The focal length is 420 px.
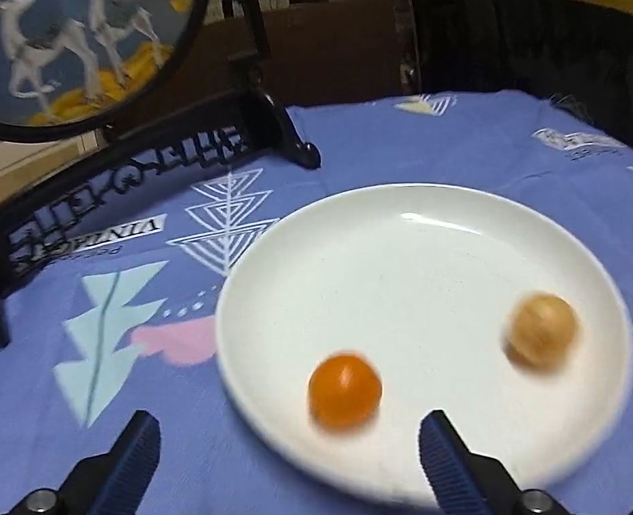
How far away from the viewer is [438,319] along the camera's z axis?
0.257m

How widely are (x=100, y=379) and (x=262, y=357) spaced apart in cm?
12.4

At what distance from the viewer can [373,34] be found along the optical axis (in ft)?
3.433

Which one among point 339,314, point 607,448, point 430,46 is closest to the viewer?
point 607,448

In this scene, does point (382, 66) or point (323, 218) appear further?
point (382, 66)

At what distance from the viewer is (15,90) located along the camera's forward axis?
289 millimetres

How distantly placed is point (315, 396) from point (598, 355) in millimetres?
170

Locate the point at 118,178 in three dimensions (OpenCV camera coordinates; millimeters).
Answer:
(-206, -89, 399)

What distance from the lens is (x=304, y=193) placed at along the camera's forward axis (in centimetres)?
42.0

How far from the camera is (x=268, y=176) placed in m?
0.465

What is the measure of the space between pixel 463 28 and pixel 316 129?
74.8cm

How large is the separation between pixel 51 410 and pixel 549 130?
24.02 inches

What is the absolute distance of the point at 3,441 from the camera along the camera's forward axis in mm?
213

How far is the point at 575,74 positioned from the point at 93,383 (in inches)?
55.94

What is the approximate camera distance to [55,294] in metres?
0.339

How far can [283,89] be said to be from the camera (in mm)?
1108

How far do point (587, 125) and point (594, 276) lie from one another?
417mm

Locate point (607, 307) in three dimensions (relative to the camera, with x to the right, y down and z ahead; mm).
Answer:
(187, 25, 218)

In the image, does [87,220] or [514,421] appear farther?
[87,220]

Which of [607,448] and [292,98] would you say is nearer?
[607,448]

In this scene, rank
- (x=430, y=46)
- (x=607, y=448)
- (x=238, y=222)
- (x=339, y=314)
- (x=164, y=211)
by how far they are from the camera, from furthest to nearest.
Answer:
(x=430, y=46) → (x=164, y=211) → (x=238, y=222) → (x=339, y=314) → (x=607, y=448)

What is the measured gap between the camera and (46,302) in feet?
1.090

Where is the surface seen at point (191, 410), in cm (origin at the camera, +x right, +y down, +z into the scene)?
(-7.4, 9.0, 22.7)
